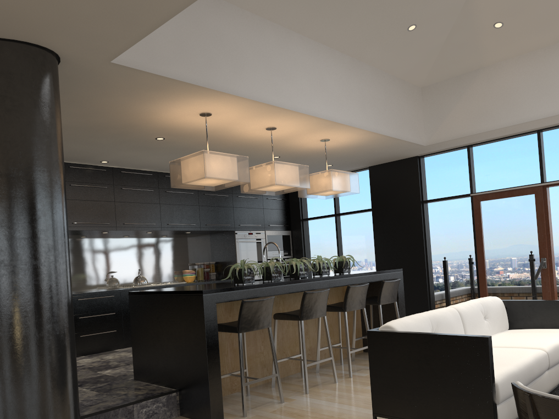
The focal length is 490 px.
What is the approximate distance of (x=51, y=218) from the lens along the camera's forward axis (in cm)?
312

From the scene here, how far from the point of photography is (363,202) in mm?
8291

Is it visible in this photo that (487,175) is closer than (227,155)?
No

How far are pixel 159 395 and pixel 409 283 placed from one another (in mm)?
4744

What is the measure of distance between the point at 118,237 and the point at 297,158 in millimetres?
2986

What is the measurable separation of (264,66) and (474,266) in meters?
4.28

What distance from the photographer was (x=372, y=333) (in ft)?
10.4

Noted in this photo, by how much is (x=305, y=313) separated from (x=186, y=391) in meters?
1.32

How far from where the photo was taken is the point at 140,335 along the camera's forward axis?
4.46 metres

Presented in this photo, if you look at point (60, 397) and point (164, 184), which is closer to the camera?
point (60, 397)

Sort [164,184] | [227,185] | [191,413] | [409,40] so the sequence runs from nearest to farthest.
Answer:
[191,413] → [227,185] → [409,40] → [164,184]

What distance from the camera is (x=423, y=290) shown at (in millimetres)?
7344

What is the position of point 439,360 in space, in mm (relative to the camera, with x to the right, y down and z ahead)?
(965, 907, 2842)

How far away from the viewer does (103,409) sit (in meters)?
3.56

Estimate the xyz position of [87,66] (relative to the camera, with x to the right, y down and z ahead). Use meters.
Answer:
(-1.37, -1.01, 3.58)

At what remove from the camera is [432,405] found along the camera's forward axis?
2.86m

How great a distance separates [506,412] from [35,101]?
11.3ft

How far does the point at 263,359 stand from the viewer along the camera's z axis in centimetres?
495

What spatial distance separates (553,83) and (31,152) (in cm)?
557

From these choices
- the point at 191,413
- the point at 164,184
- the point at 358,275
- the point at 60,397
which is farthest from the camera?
the point at 164,184

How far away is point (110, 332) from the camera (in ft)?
21.0

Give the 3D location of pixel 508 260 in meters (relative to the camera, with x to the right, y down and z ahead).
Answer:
(3.10, 0.70, 6.53)

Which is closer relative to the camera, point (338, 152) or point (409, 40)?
point (409, 40)
